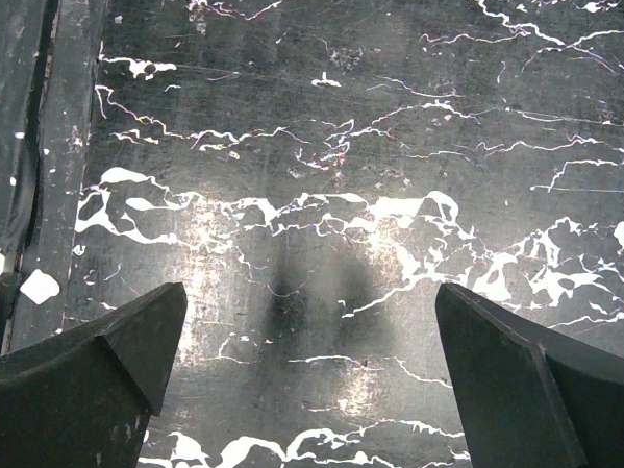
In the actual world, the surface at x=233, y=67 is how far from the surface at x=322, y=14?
6.0cm
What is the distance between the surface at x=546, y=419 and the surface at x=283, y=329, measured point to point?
18.8cm
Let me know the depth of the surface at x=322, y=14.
26.1cm
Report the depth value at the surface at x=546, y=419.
7.8cm
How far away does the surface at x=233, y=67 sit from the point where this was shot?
26.0cm
